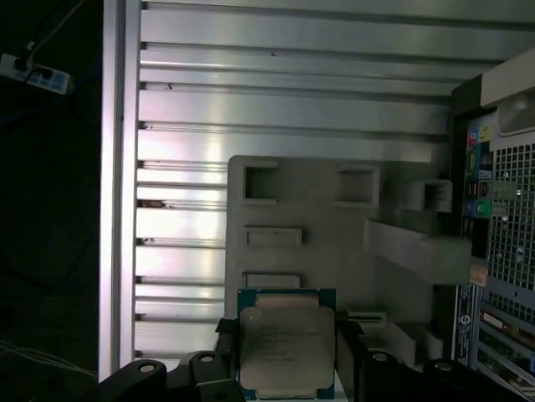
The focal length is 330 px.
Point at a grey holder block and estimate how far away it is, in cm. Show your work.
Pixel: (424, 194)
Opposite edges: (403, 193), (451, 196)
Apparent size = sqrt((451 - 403)^2 + (196 - 193)^2) = 48 px
True size: about 4.3 cm
Depth = focal length * true size / apparent size = 330 * 4.3 / 48 = 29.6 cm
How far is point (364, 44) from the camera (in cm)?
33.5
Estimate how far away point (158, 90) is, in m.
0.332
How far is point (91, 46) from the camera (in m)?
1.107
